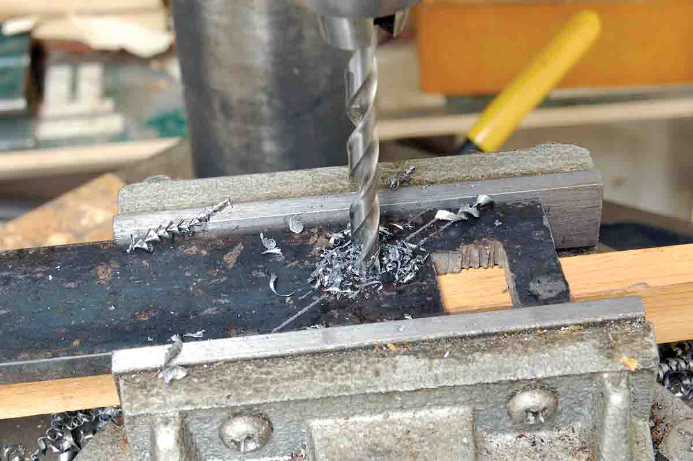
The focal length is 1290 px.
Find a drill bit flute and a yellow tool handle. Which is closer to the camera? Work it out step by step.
Drill bit flute: at (364, 153), depth ≈ 27.3 cm
Yellow tool handle: at (535, 82), depth ≈ 40.8 cm
Compare the depths: 27.3 < 40.8
Closer: drill bit flute
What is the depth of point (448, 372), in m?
0.262
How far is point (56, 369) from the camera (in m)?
0.271
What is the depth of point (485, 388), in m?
0.264
